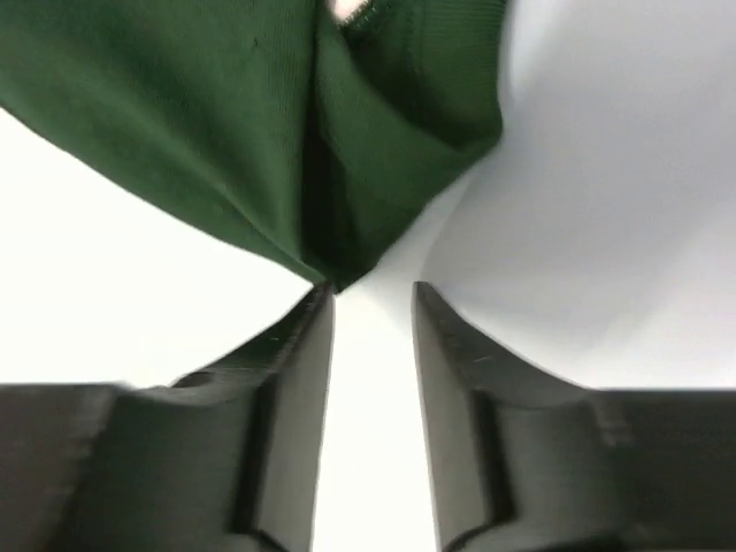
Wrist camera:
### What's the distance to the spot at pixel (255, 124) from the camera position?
about 134 millimeters

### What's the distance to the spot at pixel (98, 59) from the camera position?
about 129 millimeters

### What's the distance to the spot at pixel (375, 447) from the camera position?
about 196 millimeters

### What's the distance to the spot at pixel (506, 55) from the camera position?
about 122 millimeters

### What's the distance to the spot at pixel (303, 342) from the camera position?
about 93 millimeters

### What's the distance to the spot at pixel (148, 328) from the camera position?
about 213 millimeters

